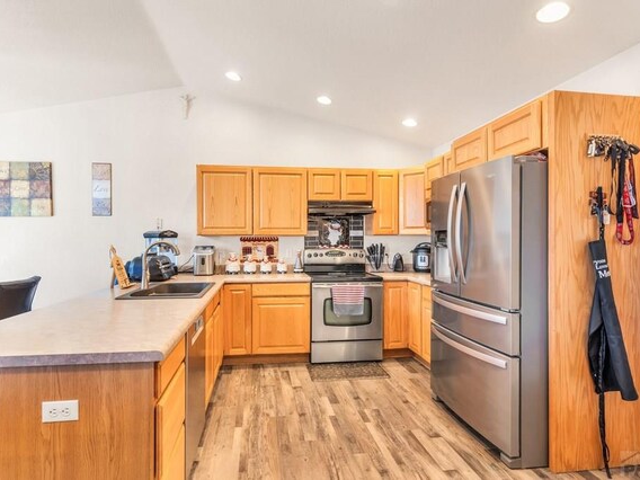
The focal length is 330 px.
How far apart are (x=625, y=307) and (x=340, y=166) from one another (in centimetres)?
283

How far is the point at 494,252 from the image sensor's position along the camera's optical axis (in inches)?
76.7

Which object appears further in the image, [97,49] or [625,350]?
[97,49]

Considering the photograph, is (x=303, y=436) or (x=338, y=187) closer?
(x=303, y=436)

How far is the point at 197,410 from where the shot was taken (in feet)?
6.02

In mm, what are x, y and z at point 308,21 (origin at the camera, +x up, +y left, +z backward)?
(1441, 83, -2192)

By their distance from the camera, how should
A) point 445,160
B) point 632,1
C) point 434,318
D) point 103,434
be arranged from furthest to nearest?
point 445,160 → point 434,318 → point 632,1 → point 103,434

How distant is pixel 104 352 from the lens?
1.04 m

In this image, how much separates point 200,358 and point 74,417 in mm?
918

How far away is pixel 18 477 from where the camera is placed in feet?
3.31

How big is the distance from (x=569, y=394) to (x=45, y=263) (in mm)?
4705

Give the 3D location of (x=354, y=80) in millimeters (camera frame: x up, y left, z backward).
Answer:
(1376, -290, -2883)

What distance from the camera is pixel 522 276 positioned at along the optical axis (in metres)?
1.87

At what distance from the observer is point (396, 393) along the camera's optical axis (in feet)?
9.01

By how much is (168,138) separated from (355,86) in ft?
7.16

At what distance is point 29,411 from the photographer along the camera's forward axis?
1010 mm

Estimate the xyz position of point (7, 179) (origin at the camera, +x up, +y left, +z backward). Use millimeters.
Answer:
(654, 3402, -3441)

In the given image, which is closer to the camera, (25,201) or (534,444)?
(534,444)

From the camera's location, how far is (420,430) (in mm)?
2231

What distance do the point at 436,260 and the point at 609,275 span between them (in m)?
1.04

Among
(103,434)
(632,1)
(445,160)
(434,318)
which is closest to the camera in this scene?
(103,434)

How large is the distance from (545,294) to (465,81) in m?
1.67

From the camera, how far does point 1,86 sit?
295 cm
